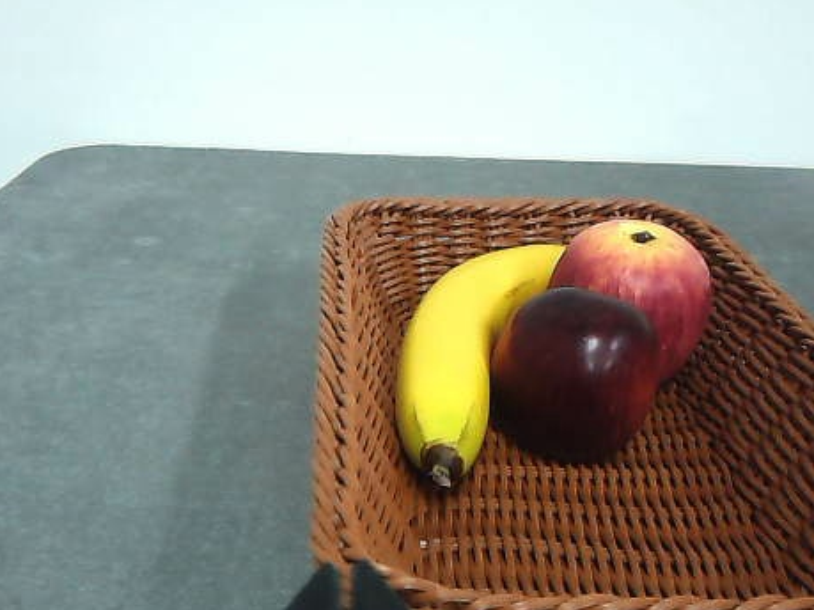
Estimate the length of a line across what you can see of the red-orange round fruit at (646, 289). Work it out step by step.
Actual size ≈ 6.7 cm
Edges: (588, 231), (698, 341)
Size in the image = √((698 - 588)² + (341 - 231)²) = 156 px
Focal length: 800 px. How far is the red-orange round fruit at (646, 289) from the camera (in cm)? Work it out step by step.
Distance = focal length × actual size / size in the image = 800 × 6.7 / 156 = 34.4 cm
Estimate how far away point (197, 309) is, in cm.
45.7
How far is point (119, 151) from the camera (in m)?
0.710
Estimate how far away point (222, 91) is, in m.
0.689
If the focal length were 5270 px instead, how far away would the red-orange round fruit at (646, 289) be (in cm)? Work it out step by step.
Distance = focal length × actual size / size in the image = 5270 × 6.7 / 156 = 226.3 cm
